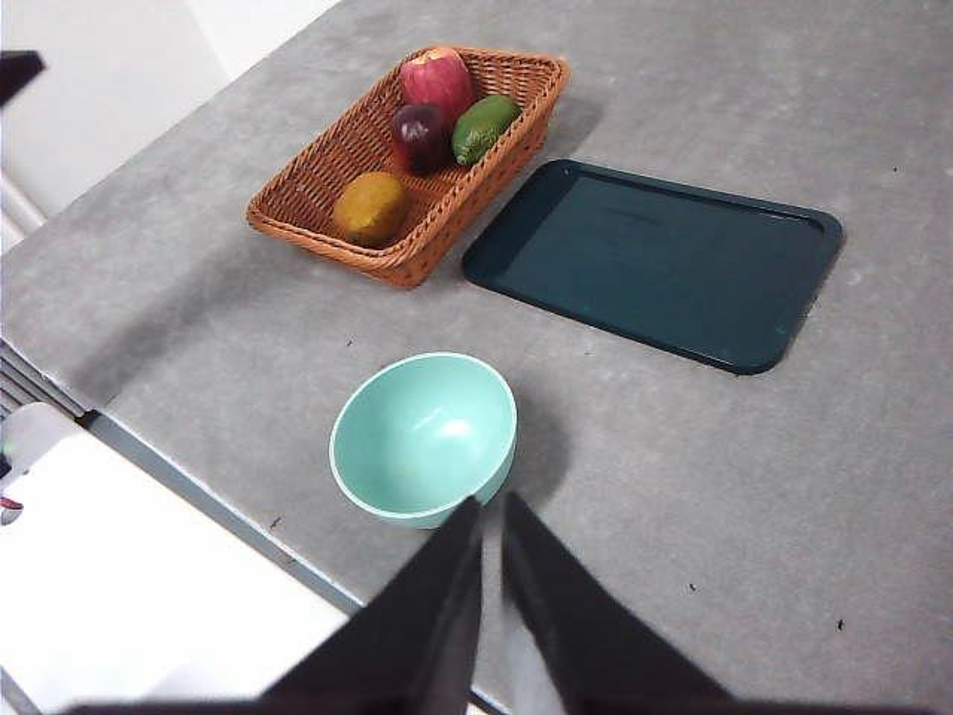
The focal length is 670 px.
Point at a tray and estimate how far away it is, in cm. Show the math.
Position in the image: (657, 261)
Endpoints: (507, 203), (811, 303)
Size in the image = √((811 − 507)² + (303 − 203)²) = 320 px
True size ≈ 27.0 cm
Depth = focal length × true size ÷ size in the image = 670 × 27.0 ÷ 320 = 56.5 cm
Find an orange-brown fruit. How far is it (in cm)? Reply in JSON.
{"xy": [371, 207], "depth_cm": 56.7}
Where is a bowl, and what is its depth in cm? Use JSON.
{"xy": [425, 435], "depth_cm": 45.4}
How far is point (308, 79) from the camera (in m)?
0.860
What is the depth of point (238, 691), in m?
0.393
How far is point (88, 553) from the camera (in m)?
0.477
